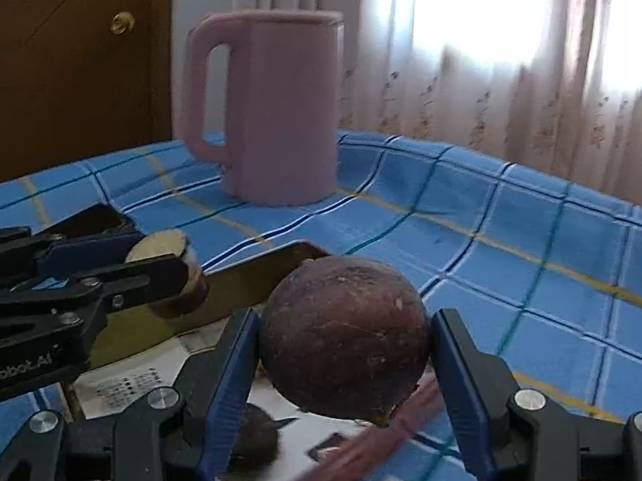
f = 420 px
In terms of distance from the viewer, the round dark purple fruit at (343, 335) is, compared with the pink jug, closer.
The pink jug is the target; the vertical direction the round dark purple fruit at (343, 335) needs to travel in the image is up.
